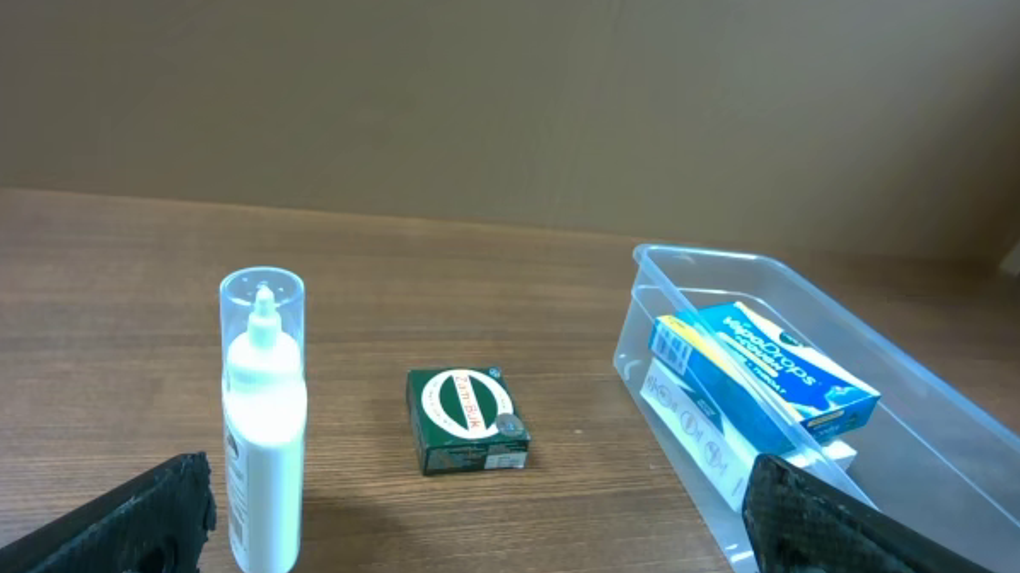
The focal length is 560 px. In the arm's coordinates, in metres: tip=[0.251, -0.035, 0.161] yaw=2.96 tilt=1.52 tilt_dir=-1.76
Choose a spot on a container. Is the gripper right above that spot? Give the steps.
Container: pixel (923, 439)
Spot straight below the gripper: below the picture
Error right in the picture: about 0.269 m
Error up in the picture: about 0.166 m
Picture right, in the arm's axes = (cos(yaw), sin(yaw)) = (cos(2.96), sin(2.96)) = (-0.984, 0.181)
Picture up, in the arm's axes = (-sin(yaw), cos(yaw)) = (-0.181, -0.984)
Move = error right * picture right + error up * picture up = 0.269 * (-0.984, 0.181) + 0.166 * (-0.181, -0.984) = (-0.295, -0.115) m
New position = tip + move = (0.251, -0.035) + (-0.295, -0.115) = (-0.044, -0.150) m
Length of the move = sqrt((-0.295)^2 + (-0.115)^2) = 0.317 m
Lined up (within 0.02 m)? 0.317 >= 0.02, so no
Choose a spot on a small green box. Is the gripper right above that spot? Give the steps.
Small green box: pixel (468, 423)
Spot straight below the gripper: below the picture
Error right in the picture: about 0.008 m
Error up in the picture: about 0.175 m
Picture right, in the arm's axes = (cos(yaw), sin(yaw)) = (cos(2.96), sin(2.96)) = (-0.984, 0.181)
Picture up, in the arm's axes = (-sin(yaw), cos(yaw)) = (-0.181, -0.984)
Move = error right * picture right + error up * picture up = 0.008 * (-0.984, 0.181) + 0.175 * (-0.181, -0.984) = (-0.040, -0.171) m
New position = tip + move = (0.251, -0.035) + (-0.040, -0.171) = (0.211, -0.206) m
Length of the move = sqrt((-0.040)^2 + (-0.171)^2) = 0.176 m
Lined up (within 0.02 m)? 0.176 >= 0.02, so no
